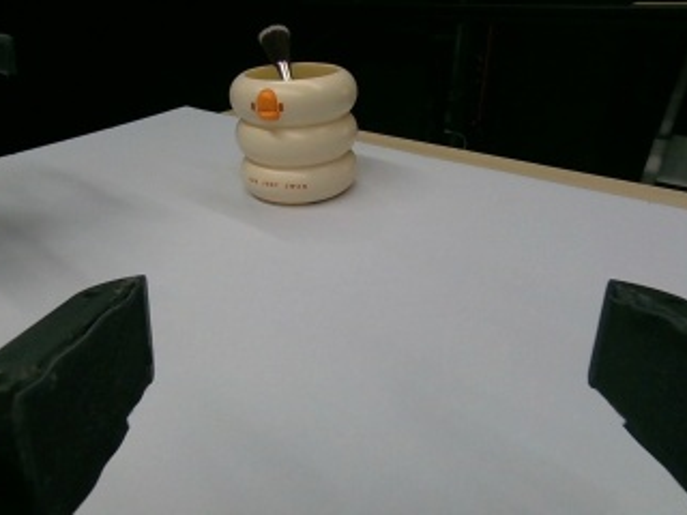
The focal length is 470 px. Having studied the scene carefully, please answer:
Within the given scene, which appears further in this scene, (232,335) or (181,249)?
(181,249)

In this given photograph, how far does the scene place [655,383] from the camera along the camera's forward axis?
0.072 meters

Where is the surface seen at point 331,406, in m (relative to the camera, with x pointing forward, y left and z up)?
(0.210, 0.006, -0.067)

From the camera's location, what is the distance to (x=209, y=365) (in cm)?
23.4

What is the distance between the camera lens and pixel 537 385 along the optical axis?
0.218 m

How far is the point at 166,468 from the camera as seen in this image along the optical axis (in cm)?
18.4

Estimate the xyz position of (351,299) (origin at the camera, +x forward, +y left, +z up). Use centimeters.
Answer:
(27.9, -0.4, -2.5)

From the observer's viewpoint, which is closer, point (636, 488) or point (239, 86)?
point (636, 488)

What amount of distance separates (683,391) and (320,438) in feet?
0.496

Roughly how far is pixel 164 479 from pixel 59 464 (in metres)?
0.138

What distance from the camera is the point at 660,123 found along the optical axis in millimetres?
1439

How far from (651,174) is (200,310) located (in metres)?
1.638

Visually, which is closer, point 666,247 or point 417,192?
point 666,247

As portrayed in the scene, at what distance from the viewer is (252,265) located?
1.032 ft

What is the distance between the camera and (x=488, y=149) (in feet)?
5.780

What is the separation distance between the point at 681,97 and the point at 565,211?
134.9cm

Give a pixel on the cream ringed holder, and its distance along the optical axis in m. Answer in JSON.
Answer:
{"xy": [295, 134], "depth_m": 0.354}

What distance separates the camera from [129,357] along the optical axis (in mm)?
78
